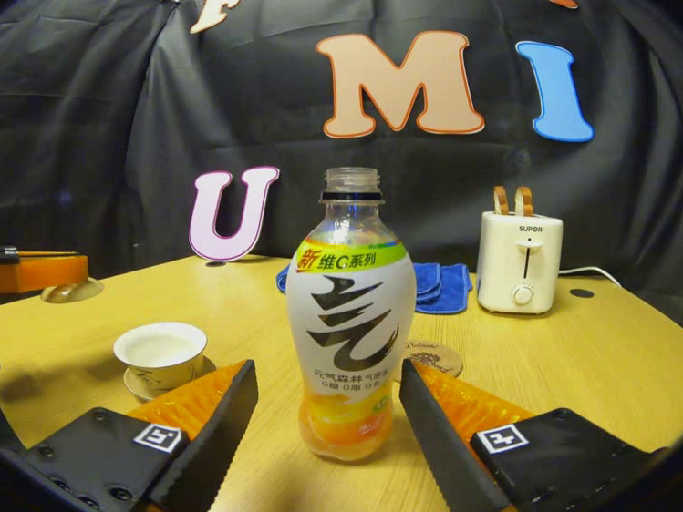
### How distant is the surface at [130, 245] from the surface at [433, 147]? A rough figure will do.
Straight line: 108 centimeters.

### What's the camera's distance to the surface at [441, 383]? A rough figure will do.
12 centimeters, roughly.

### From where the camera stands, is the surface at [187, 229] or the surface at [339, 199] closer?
The surface at [339, 199] is the nearer one.

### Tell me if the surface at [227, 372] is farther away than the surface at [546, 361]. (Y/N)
N

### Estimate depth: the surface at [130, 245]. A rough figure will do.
Its depth is about 90 centimeters.

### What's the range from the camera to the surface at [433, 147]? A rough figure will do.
About 61 centimeters from the camera.

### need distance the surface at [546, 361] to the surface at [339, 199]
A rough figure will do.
They're about 34 centimeters apart.

